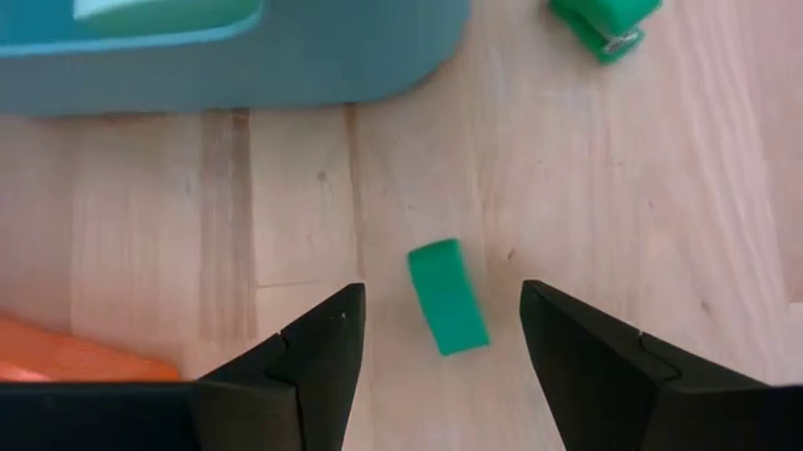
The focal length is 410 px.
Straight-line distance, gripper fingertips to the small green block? 1 in
